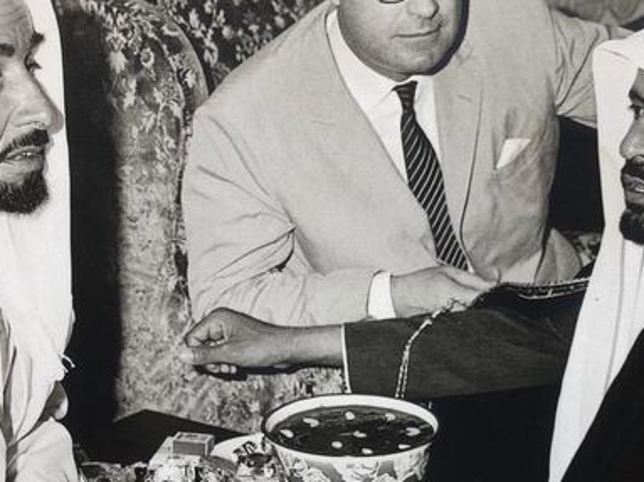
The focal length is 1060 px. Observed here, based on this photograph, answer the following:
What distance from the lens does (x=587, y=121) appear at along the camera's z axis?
1.19 metres

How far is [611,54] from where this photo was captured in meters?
1.16

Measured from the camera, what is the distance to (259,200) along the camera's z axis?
4.15 ft

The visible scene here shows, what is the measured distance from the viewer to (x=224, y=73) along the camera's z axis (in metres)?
1.39

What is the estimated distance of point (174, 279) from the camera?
1.25 m

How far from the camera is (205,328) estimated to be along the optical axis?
4.12 feet

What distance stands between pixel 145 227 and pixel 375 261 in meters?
0.27

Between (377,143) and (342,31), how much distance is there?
137 millimetres

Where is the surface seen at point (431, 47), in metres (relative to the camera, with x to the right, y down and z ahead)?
(0.13, -0.22, 1.25)

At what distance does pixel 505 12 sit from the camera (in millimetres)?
1274

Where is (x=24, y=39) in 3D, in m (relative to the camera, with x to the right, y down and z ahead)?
(-0.28, -0.19, 1.02)

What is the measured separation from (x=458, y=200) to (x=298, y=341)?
253 mm

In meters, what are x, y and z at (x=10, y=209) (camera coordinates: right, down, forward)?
(-0.30, -0.03, 1.03)

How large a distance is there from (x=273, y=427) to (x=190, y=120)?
1.33 ft

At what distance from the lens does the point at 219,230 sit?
4.12 feet

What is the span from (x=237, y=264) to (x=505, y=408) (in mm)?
352

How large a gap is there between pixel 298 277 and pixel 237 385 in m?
0.15

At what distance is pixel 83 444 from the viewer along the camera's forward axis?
119 centimetres
